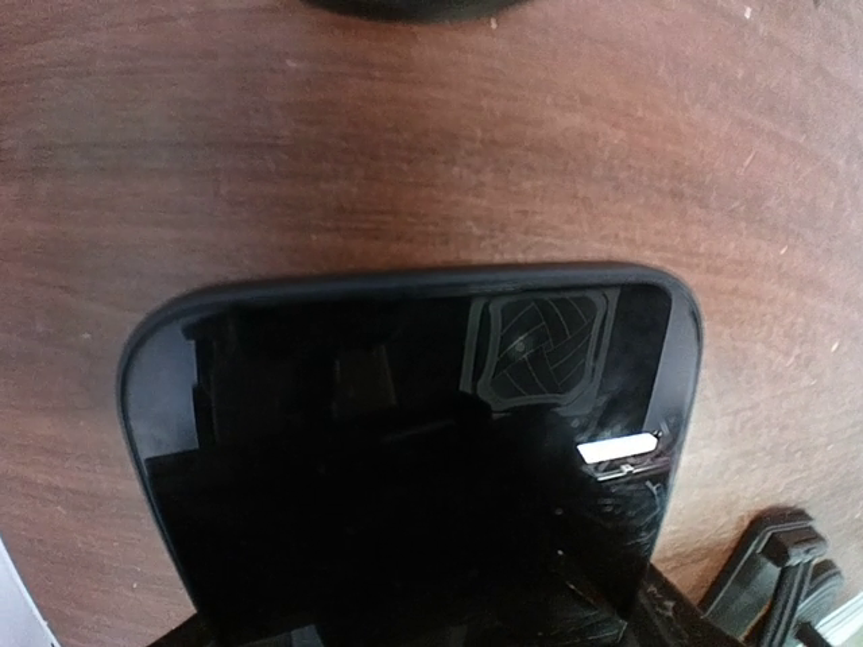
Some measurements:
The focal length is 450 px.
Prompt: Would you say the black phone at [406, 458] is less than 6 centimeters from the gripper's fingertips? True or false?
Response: True.

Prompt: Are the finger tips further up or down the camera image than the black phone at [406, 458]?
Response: Down.

